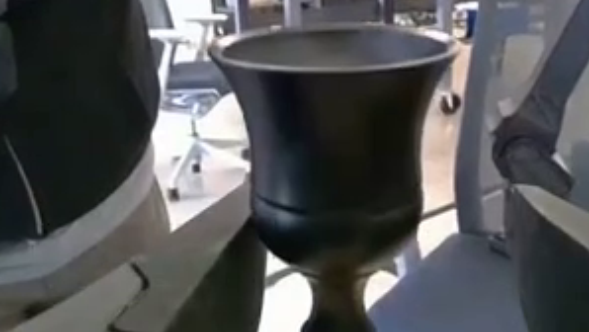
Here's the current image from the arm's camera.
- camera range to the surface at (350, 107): 9 cm
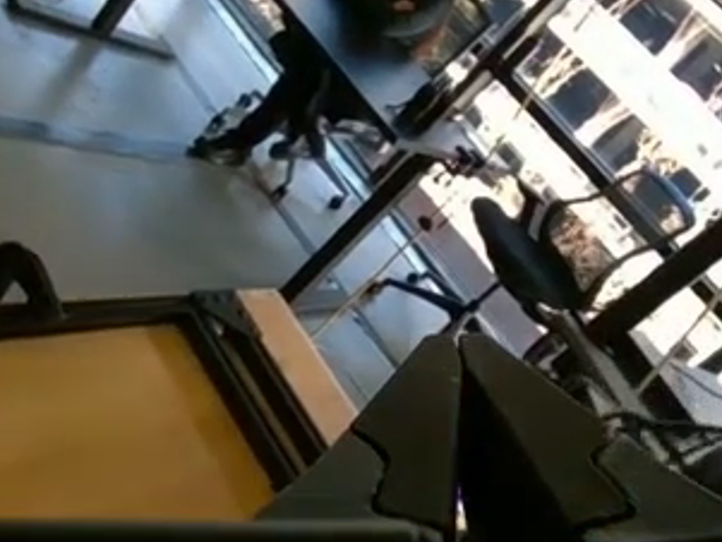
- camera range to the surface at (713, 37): 310 cm
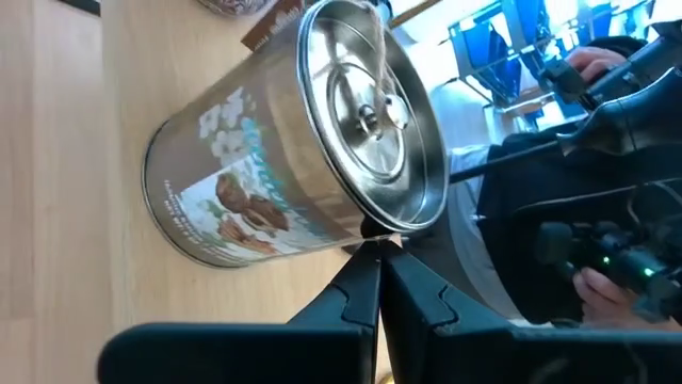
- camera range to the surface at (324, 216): 10 cm
